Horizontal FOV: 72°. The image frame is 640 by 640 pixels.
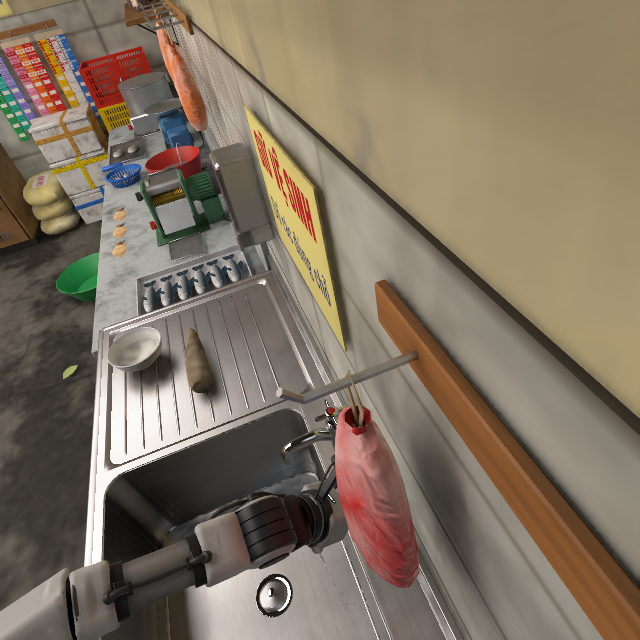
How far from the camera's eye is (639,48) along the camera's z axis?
12.7cm

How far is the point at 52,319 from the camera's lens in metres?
3.144

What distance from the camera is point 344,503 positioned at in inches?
18.25

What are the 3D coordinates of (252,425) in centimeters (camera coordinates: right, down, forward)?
(-16.6, 26.0, 108.4)

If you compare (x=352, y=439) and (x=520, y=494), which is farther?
(x=352, y=439)

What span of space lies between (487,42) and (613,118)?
70 millimetres

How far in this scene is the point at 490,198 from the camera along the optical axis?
0.724 ft

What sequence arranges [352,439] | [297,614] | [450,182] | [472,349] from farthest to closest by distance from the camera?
[297,614], [352,439], [472,349], [450,182]

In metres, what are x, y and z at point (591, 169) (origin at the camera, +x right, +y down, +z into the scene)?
(0.097, -0.054, 0.157)

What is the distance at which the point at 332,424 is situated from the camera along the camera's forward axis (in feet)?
2.775

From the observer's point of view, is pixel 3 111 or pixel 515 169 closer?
pixel 515 169

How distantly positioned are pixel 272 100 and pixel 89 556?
36.67 inches

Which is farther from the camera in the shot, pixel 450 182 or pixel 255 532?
pixel 255 532

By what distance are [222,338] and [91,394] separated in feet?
5.293

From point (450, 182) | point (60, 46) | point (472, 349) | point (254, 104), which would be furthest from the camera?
point (60, 46)

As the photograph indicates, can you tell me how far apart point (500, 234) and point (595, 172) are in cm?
6.8

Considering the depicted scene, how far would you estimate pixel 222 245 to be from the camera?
1.908 m

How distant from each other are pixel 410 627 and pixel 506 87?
2.650 feet

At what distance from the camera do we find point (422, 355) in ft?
1.120

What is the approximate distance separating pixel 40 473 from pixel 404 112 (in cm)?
255.0

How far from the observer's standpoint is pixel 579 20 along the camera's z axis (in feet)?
0.465

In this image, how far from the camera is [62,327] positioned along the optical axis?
120.12 inches

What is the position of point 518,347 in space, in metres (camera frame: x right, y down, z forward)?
(0.105, 0.015, 0.233)
